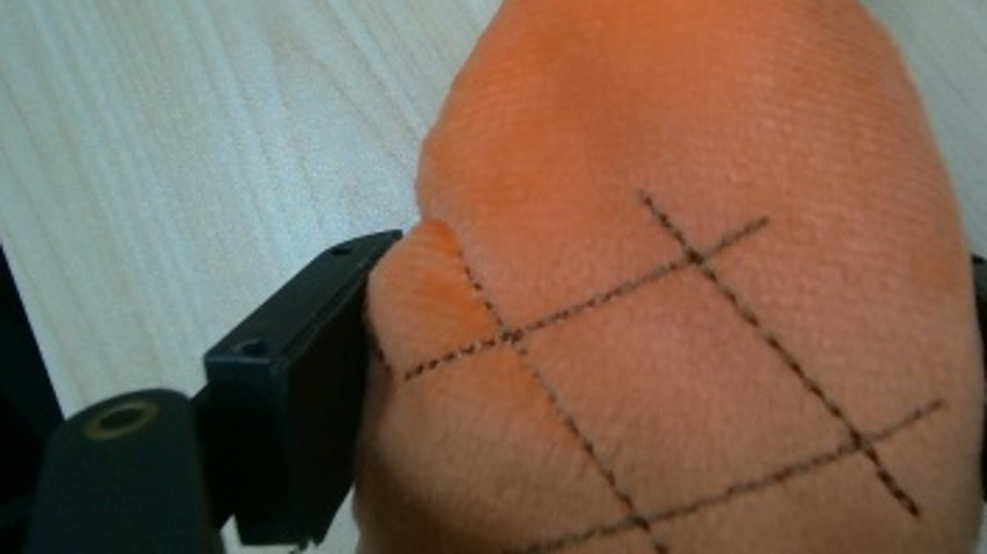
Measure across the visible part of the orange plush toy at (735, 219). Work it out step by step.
True size ≈ 5.9 cm
Endpoints: (423, 219), (957, 219)
Size in the image = 957 - 423 = 534 px
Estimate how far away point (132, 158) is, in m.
0.125
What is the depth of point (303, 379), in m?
0.065
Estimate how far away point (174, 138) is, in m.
0.125
